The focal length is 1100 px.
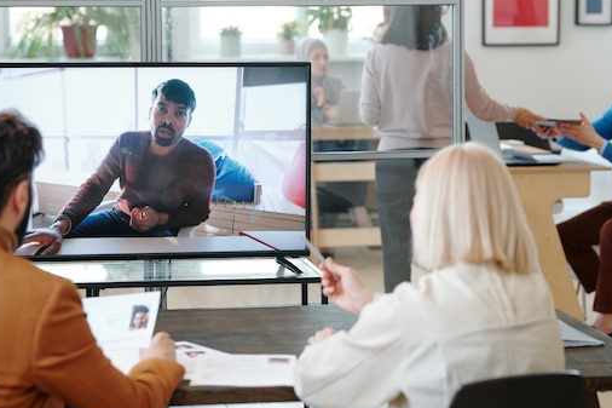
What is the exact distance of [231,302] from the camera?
5.09m

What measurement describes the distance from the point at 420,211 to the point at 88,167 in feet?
4.43

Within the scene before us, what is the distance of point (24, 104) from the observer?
283cm

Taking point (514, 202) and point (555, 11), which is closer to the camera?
point (514, 202)

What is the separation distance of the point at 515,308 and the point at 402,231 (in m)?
1.84

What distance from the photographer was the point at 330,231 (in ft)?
13.2

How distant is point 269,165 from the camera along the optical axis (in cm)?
286

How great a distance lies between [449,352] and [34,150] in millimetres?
699

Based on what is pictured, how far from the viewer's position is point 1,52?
3.43 m

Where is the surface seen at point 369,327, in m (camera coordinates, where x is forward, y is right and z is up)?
(1.69, 0.10, -0.19)

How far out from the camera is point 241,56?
3.72m

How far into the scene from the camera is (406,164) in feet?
11.3

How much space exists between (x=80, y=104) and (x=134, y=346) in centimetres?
96

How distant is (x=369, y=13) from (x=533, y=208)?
1650 mm

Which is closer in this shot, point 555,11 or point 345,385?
point 345,385

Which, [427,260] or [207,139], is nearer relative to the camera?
[427,260]

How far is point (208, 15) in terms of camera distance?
333cm

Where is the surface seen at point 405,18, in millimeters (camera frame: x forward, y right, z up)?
(3390, 308, 570)

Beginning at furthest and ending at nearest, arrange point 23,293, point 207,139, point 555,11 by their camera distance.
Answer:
point 555,11, point 207,139, point 23,293

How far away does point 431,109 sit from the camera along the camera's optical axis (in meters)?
3.38

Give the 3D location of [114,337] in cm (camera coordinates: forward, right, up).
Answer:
(212, -37, -25)

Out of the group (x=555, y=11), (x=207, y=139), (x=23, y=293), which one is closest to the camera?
(x=23, y=293)

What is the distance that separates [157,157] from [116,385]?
1.21 m
